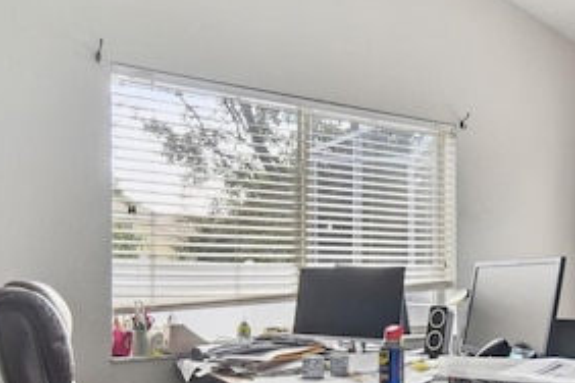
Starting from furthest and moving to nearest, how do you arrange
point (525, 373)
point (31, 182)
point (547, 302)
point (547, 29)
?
point (547, 29), point (31, 182), point (547, 302), point (525, 373)

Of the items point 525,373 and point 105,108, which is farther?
point 105,108

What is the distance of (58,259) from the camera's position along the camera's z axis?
227cm

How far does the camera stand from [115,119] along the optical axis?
248 cm

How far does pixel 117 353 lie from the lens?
7.61 ft

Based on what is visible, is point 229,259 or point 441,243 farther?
point 441,243

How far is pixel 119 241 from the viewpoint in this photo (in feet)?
7.91

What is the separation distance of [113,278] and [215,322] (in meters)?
0.49

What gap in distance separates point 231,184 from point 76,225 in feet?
2.22

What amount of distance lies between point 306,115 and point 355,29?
0.52 meters

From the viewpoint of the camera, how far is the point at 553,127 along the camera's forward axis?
350 cm

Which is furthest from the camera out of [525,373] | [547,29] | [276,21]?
[547,29]

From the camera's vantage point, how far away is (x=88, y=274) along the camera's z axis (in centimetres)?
230

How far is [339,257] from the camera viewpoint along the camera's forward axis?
287 cm

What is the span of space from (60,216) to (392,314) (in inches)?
52.1

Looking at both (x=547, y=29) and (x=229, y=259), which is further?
(x=547, y=29)

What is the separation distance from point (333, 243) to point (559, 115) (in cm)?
183

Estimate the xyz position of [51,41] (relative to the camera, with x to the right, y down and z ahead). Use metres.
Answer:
(-0.87, -0.54, 2.39)

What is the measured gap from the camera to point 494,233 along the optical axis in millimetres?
3208

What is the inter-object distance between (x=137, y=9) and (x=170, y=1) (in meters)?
0.15

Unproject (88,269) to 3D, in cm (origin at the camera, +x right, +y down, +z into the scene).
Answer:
(-76, 33, 231)

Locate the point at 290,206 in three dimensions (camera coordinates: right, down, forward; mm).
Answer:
(30, 89, 2774)

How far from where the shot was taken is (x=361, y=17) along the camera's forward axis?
118 inches
